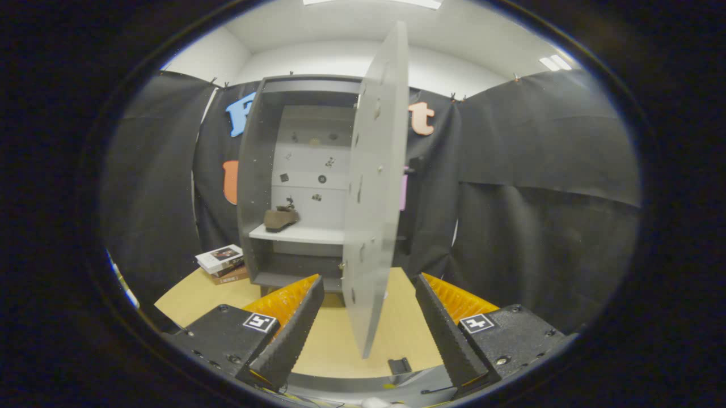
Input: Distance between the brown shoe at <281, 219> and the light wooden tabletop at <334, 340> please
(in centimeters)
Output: My estimate is 51 cm.
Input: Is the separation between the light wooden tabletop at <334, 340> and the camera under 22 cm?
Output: No.
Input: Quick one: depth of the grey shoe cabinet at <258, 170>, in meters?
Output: About 0.61 m from the camera.
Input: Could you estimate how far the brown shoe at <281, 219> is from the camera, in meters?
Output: Maybe 0.60 m.
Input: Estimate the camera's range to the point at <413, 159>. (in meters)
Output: The depth is 1.17 m.
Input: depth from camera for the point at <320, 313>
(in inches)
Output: Roughly 23 in.
